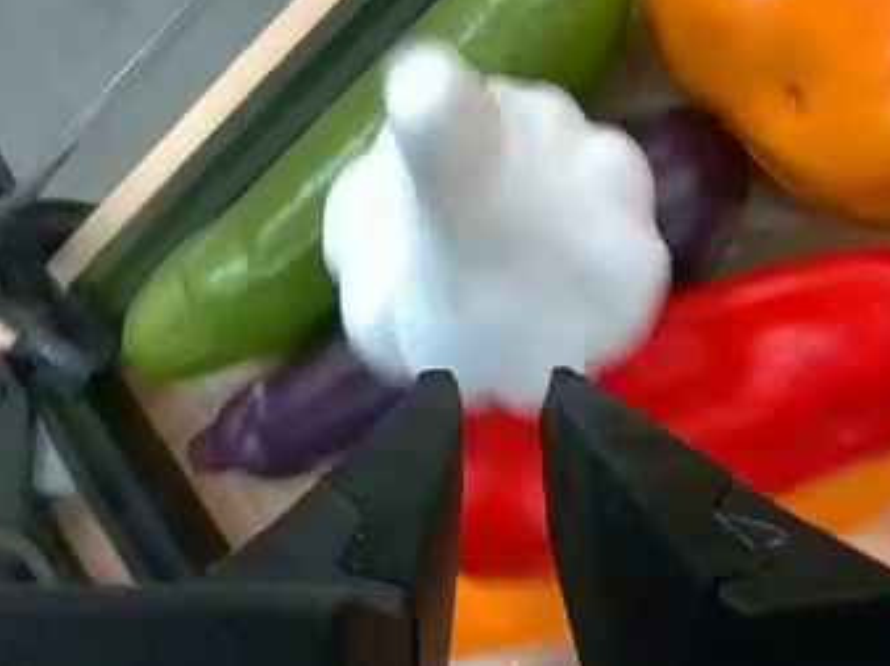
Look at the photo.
Should the gripper translate right or left in the image frame to increase separation from the cucumber at <233, 304>?
Answer: right
From the wrist camera's view, toward which side should the red pepper at <804, 364> be moved to get in line with the gripper?
Answer: left
Does the gripper overshoot the red pepper at <804, 364> with its fingertips when it advances 0.09m in its pointing direction? (Y/N)
Answer: Y
Would the fingertips move past the cucumber at <233, 304> with the gripper advancing 0.05m? (Y/N)
Answer: N
